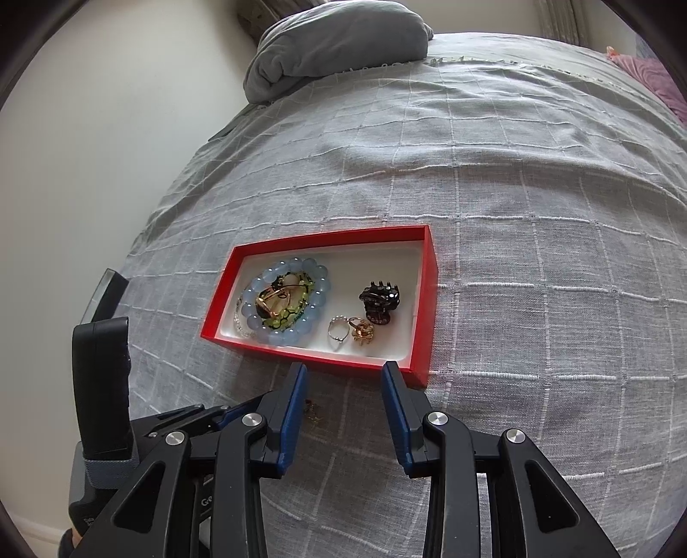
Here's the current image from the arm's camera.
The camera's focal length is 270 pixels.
The gripper's maximum opening is 50 mm. Is the dark hair clip too wide to go between the fingers? Reply YES or NO. Answer: NO.
What 3D move in camera directions (left/right, up/down, forward/back) takes the dark hair clip at column 380, row 299 to the position of the red box at column 397, row 254? Measure in mm. Answer: 14 right; 30 up; 17 forward
